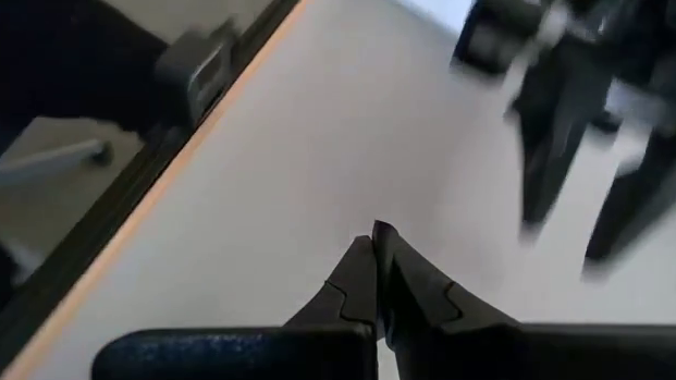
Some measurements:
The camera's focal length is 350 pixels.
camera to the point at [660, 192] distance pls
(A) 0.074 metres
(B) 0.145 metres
(B)
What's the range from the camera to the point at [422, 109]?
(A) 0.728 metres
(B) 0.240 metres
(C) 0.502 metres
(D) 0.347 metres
(D)
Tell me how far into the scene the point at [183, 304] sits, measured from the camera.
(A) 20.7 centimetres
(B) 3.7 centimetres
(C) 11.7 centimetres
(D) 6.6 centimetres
(A)
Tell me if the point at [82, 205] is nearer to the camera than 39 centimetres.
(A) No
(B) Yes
(B)
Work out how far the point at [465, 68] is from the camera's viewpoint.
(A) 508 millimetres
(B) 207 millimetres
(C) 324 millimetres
(B)
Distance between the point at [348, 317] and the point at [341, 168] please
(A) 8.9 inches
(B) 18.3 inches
(A)
